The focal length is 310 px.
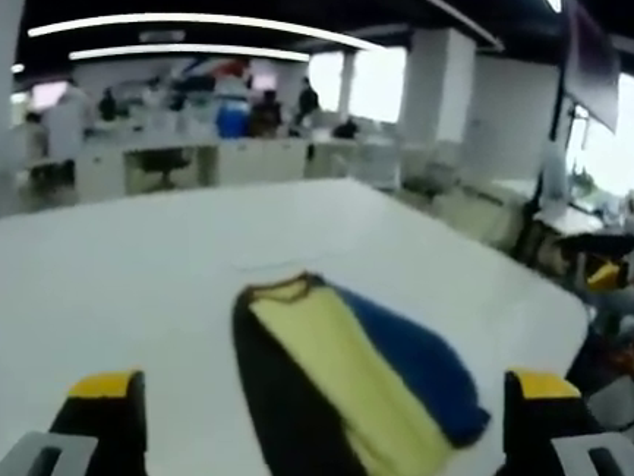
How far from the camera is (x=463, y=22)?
3267 millimetres

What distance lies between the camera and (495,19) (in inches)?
118.86

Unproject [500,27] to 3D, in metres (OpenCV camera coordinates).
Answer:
(2.660, -3.113, 3.190)

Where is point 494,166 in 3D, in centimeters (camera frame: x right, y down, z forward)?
(301.8, -124.0, 461.5)

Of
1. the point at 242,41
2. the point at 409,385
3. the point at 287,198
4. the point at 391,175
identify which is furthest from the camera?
the point at 242,41

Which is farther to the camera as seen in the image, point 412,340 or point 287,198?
point 287,198

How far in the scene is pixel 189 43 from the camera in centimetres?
552.3

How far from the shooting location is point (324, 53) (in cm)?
681.3

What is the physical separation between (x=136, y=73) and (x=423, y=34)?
6.01m

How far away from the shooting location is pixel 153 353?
1.302 ft

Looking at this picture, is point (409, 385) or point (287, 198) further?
point (287, 198)

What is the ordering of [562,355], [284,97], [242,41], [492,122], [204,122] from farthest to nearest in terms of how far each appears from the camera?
[284,97] > [242,41] > [492,122] > [204,122] > [562,355]

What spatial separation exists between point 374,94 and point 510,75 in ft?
10.15

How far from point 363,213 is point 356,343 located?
647 millimetres

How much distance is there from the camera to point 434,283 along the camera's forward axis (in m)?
0.67

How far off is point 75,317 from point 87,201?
2032 millimetres

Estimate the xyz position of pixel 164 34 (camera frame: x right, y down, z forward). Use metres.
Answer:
(-3.055, -4.079, 4.703)

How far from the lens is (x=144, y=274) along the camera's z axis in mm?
576

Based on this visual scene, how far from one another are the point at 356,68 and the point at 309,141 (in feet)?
16.50

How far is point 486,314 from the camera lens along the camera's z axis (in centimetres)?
57.1

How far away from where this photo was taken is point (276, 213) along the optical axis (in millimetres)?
967

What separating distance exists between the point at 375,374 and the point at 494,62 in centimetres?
573.8

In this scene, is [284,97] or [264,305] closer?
[264,305]
